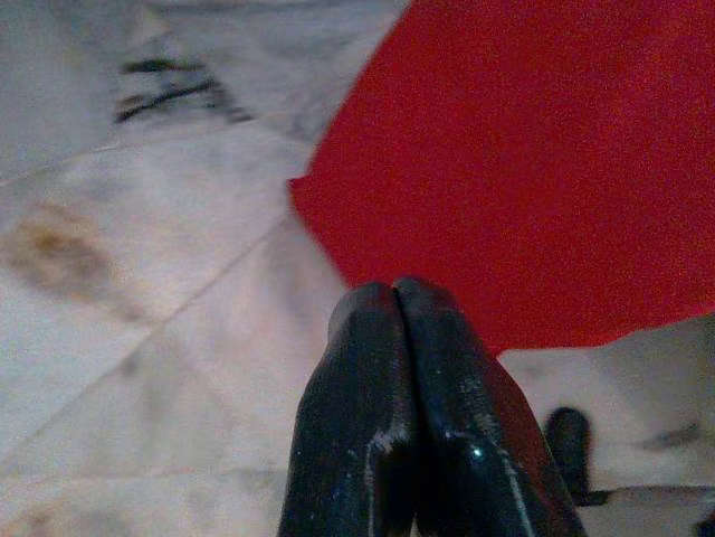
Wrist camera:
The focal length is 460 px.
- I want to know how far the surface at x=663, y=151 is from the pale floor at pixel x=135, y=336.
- 65.7 centimeters.
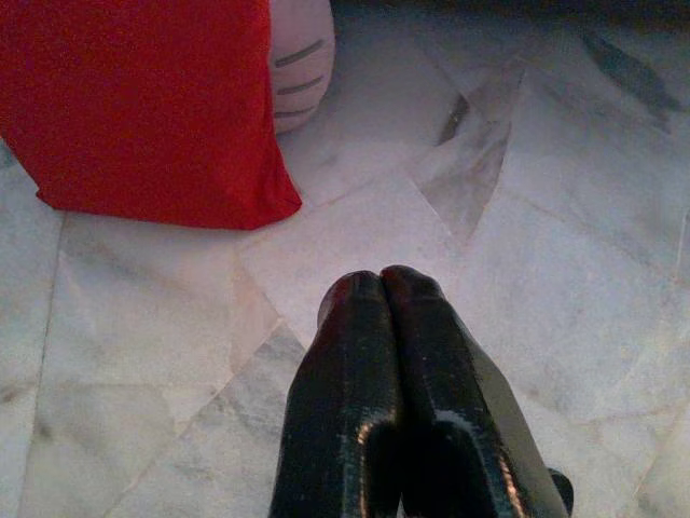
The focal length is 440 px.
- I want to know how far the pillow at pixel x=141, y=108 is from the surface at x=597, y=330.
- 71.7 centimeters.
